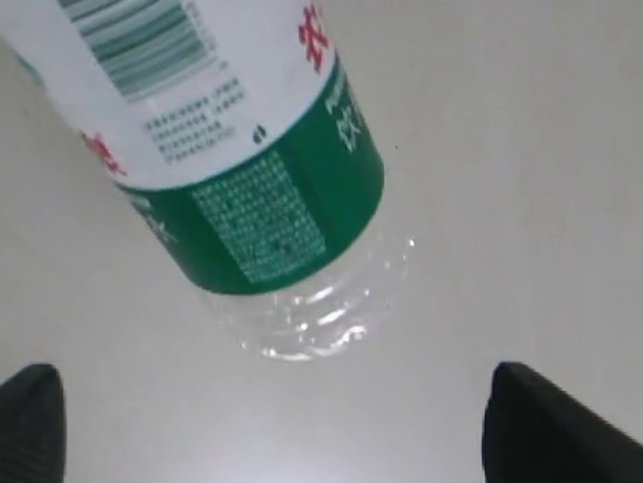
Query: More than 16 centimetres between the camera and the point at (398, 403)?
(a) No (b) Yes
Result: (b)
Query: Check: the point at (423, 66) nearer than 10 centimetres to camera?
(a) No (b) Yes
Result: (a)
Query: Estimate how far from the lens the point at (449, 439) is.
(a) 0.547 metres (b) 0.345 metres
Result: (b)
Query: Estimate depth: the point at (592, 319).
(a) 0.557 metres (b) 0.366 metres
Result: (b)
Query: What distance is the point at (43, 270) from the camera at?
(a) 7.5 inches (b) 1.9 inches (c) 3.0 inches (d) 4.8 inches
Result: (a)
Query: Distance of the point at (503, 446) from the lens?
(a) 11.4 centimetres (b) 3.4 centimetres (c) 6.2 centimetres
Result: (a)
